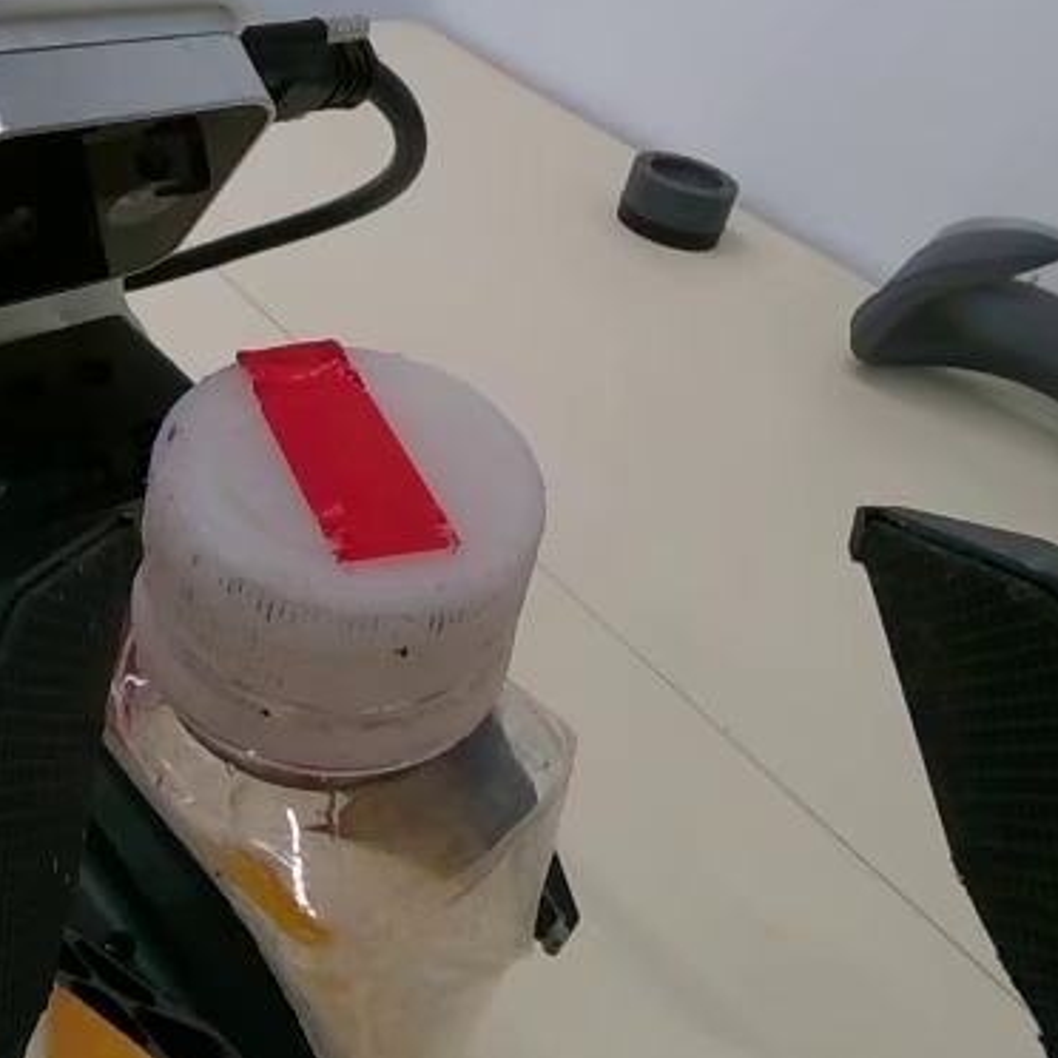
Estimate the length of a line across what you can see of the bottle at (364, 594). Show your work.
Physical size ≈ 6.7 cm
Edge pixels: (292, 1000), (406, 361)
Size in pixels = √((406 − 292)² + (1000 − 361)²) = 649 px
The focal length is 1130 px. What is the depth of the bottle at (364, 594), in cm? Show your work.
Depth = focal length × physical size / size in pixels = 1130 × 6.7 / 649 = 11.7 cm
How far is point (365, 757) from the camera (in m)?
0.109
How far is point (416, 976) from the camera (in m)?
0.114
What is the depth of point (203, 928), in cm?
10.9
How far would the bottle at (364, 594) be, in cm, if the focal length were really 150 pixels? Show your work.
Depth = focal length × physical size / size in pixels = 150 × 6.7 / 649 = 1.5 cm
